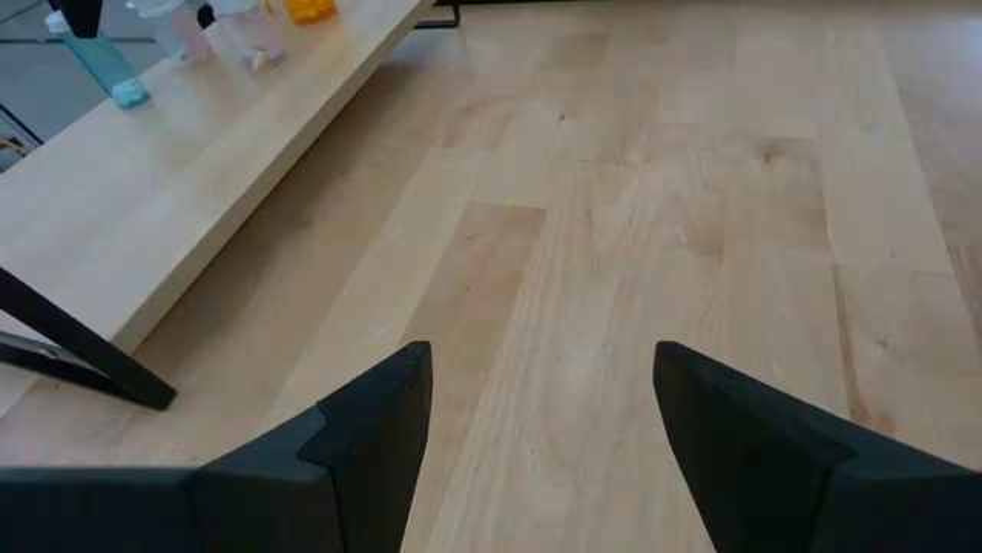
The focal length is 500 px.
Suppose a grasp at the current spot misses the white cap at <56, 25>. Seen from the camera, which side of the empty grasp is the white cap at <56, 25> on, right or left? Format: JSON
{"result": "left"}
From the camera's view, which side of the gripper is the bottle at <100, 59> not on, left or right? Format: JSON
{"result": "right"}
